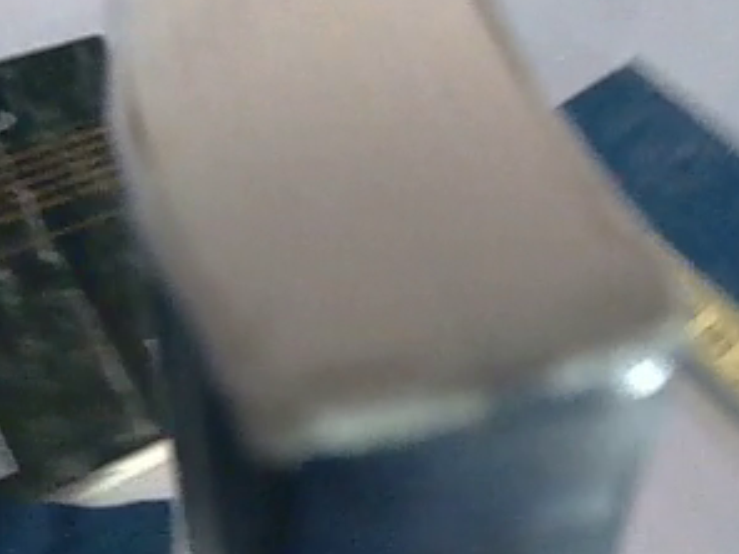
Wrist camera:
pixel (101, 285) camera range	38.7 cm
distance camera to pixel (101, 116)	44.1 cm
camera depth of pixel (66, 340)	37.1 cm
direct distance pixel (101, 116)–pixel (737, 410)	30.0 cm
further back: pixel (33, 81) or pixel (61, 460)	Pixel (33, 81)
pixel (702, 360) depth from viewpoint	40.3 cm
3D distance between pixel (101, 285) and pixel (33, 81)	12.0 cm
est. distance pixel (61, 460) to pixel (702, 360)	25.5 cm
